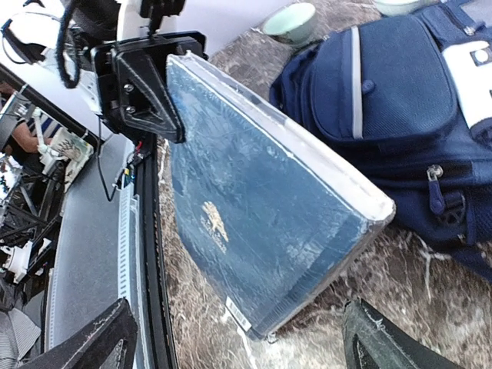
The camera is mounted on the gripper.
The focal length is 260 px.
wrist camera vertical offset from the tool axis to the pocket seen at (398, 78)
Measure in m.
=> Up by 0.090 meters
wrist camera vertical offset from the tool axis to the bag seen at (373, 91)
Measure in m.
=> Up by 0.072 meters
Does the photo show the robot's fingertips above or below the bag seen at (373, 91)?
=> Below
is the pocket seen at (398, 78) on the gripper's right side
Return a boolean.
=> True
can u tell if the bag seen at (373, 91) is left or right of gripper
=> Right
